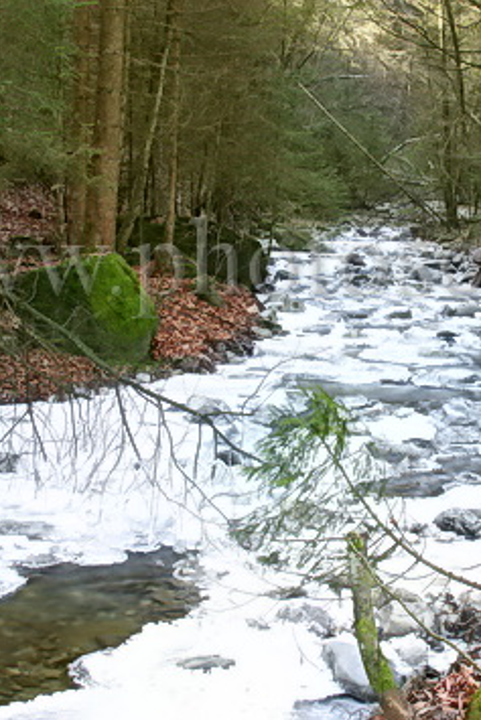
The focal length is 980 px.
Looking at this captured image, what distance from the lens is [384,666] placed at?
5131 millimetres

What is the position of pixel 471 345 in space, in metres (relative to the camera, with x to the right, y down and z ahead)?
(3.61, -0.22, 15.08)

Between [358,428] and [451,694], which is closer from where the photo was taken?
[451,694]

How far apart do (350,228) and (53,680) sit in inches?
975

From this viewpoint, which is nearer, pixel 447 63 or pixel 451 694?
pixel 451 694

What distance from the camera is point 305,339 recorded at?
15.8 meters

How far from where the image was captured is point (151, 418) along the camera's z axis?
1066 cm

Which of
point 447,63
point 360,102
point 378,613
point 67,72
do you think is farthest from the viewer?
point 360,102

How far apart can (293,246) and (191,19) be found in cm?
872

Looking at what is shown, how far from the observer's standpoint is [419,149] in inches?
877

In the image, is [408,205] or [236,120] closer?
[236,120]

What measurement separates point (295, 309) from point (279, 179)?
2421mm

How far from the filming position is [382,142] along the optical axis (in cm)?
2707

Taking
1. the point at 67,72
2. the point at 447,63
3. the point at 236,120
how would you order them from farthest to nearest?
the point at 447,63 > the point at 236,120 > the point at 67,72

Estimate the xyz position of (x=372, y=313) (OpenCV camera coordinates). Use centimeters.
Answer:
(240, -86, 1773)

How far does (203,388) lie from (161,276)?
4.70 meters

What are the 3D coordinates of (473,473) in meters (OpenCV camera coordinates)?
(2.20, 1.07, 9.21)

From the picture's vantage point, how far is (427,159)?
22.3 m

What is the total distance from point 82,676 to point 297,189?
1361 centimetres

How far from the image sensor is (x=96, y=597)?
7.11m

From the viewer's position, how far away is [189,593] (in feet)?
23.4

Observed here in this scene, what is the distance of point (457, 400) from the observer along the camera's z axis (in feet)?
38.9

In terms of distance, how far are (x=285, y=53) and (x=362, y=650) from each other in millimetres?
16614
